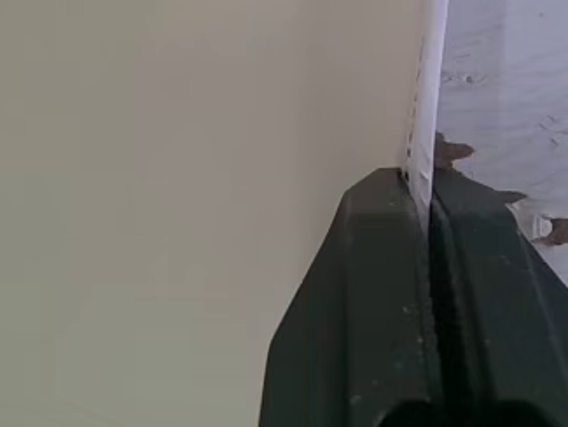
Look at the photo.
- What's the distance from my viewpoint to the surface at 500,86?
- 106 millimeters
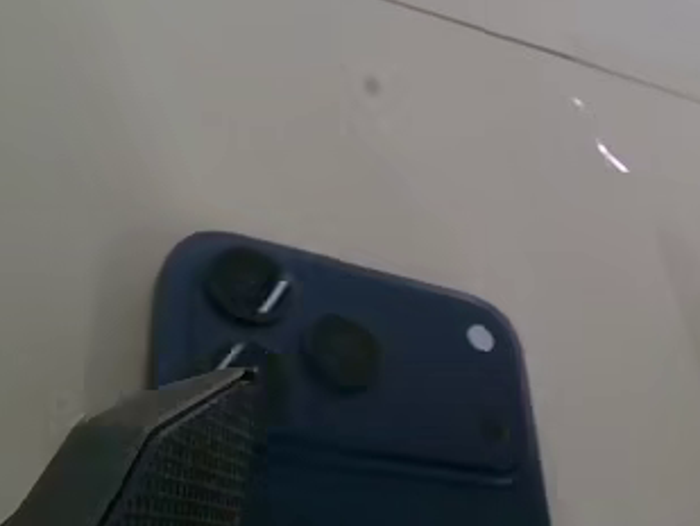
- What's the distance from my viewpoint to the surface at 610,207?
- 248 millimeters
